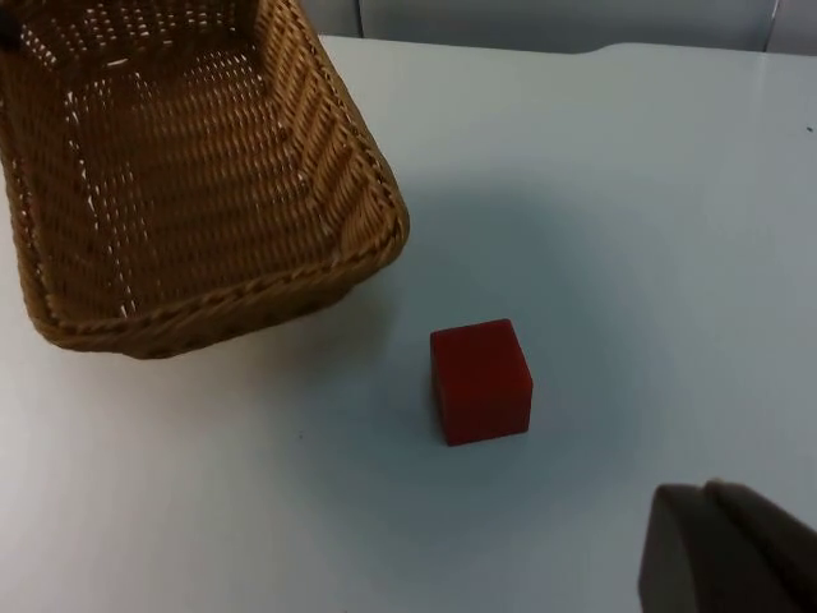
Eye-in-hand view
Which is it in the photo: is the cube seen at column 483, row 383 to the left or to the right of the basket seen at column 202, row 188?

right

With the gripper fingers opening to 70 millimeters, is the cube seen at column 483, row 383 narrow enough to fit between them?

yes

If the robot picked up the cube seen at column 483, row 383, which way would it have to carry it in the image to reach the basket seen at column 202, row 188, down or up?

up

